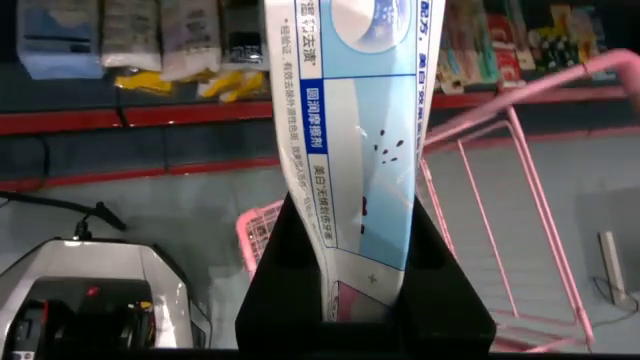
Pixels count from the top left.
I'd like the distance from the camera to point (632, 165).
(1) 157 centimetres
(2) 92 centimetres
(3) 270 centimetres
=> 1
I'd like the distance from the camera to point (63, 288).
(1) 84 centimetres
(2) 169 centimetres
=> 1
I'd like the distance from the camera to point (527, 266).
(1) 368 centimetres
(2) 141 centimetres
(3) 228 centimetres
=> 2
